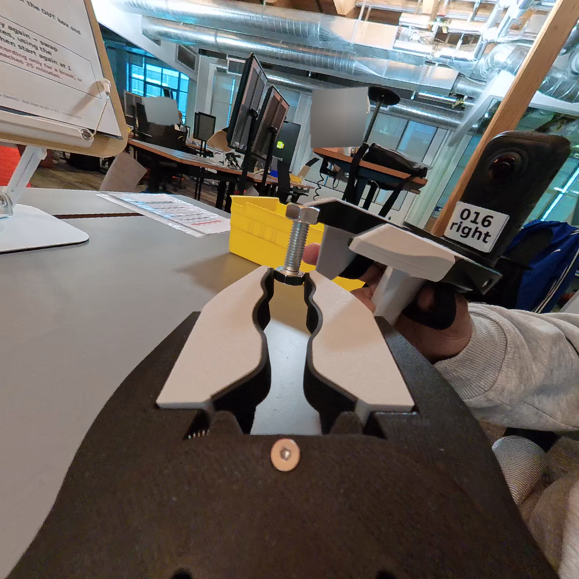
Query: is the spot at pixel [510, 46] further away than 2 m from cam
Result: yes
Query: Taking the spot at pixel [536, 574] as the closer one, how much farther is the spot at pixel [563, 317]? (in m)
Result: 0.245 m
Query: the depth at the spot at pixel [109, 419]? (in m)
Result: 0.060 m
